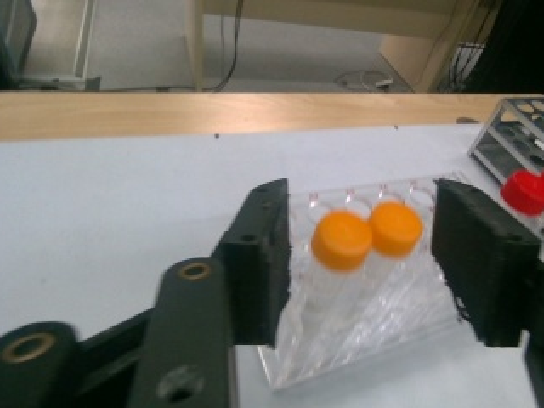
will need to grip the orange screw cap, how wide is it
0.8 inches
